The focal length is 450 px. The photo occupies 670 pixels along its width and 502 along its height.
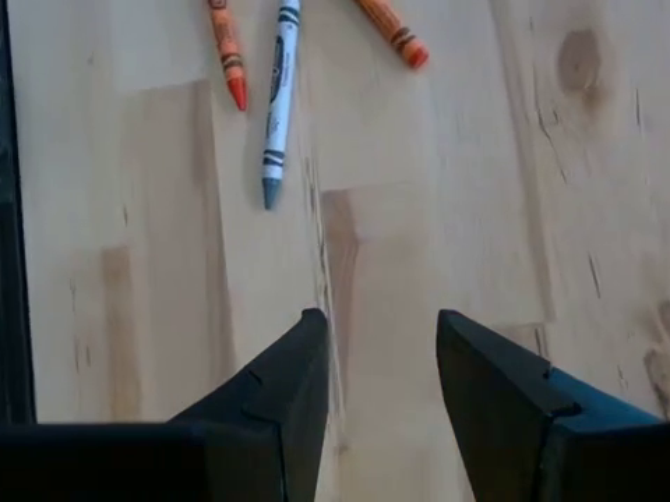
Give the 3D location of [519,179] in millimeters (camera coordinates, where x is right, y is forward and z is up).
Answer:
(75, 181, 29)

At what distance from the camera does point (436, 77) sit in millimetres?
188

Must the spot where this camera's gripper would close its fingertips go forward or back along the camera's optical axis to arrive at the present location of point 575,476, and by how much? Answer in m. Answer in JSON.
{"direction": "back", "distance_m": 0.056}

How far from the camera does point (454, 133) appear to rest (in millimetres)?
186

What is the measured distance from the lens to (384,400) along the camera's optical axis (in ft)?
0.607

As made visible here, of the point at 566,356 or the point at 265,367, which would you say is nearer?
the point at 265,367

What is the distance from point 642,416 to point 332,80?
0.170m

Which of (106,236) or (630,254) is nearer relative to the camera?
(630,254)

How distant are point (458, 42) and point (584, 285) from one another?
0.112 m

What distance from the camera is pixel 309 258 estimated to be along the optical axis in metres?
0.192

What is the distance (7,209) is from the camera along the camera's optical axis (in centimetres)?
21.1

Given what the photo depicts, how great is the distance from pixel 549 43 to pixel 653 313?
0.116 metres

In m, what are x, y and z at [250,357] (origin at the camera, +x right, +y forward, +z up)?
(-0.036, 0.194, -0.045)

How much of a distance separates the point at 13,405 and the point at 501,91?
25.5cm

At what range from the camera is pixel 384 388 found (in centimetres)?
18.5

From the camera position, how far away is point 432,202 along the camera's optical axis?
0.186 metres

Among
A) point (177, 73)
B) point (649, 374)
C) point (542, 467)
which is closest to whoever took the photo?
point (542, 467)

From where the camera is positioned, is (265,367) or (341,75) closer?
(265,367)

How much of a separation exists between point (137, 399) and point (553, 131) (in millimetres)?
209

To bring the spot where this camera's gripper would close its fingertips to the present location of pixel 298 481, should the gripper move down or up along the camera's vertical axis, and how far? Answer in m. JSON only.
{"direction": "down", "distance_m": 0.017}

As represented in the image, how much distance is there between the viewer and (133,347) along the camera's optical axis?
0.659ft

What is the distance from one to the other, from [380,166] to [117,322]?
0.134 metres

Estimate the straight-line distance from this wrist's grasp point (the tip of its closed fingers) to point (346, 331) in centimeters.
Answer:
8.1

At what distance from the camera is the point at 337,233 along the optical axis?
0.625ft

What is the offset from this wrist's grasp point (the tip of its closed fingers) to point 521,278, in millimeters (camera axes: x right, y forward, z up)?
(61, 71, 8)

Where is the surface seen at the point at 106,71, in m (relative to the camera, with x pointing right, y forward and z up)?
(-0.104, 0.208, 0.082)

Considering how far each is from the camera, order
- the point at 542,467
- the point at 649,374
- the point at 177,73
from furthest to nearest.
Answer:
1. the point at 177,73
2. the point at 649,374
3. the point at 542,467
